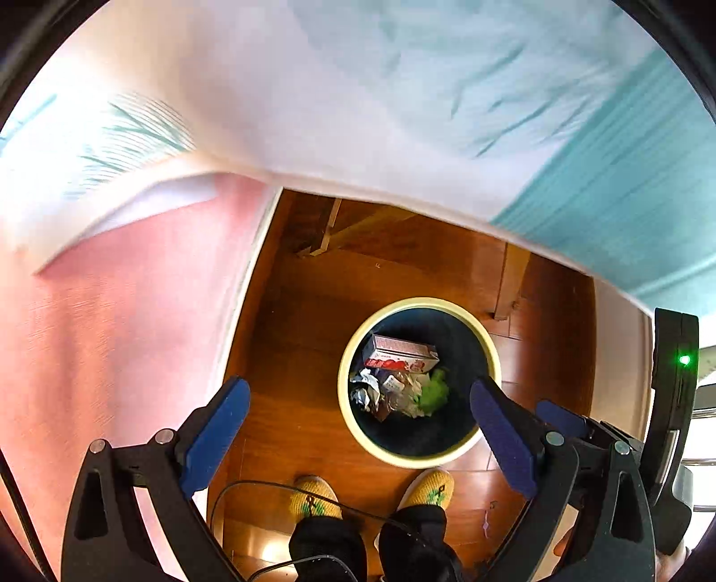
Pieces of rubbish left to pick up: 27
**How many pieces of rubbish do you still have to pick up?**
27 pieces

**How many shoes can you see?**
Two shoes.

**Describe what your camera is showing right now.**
I see a round, dark-lined bin holding a small carton and crumpled rubbish on a reddish wooden floor, with someone's feet beside it and pink and teal fabrics around it.

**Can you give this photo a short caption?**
A gripper reaches over a round bin of rubbish on a wooden floor.

**Tell which is farther away: the crumpled green paper wad at x=432, y=394 or the point at x=154, y=125.**
That would be the crumpled green paper wad at x=432, y=394.

